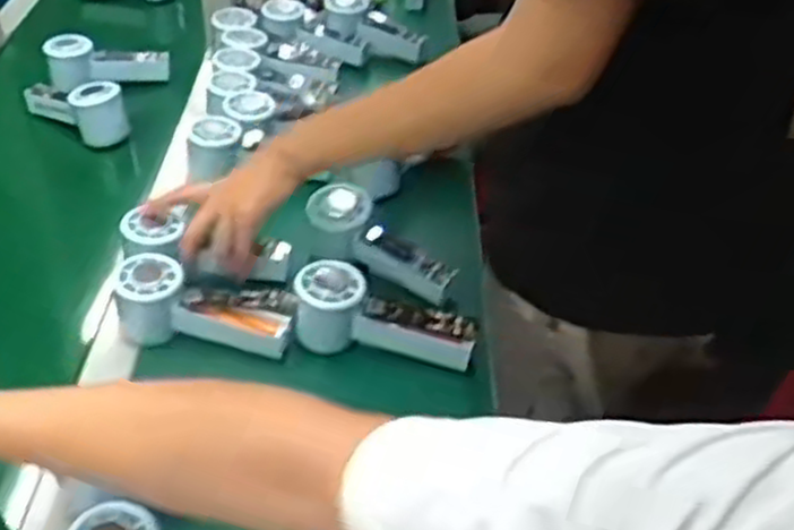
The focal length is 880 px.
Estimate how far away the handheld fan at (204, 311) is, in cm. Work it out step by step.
Edge pixels: (114, 289), (296, 307)
True size ~ 15.2 cm
Apparent size = sqrt((296 - 114)**2 + (307 - 289)**2) = 183 px
Distance from the camera = focal length * true size / apparent size = 880 * 15.2 / 183 = 73.1 cm
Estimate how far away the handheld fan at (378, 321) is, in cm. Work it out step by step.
Edge pixels: (296, 303), (474, 326)
True size ~ 14.7 cm
Apparent size = sqrt((474 - 296)**2 + (326 - 303)**2) = 179 px
Distance from the camera = focal length * true size / apparent size = 880 * 14.7 / 179 = 72.3 cm
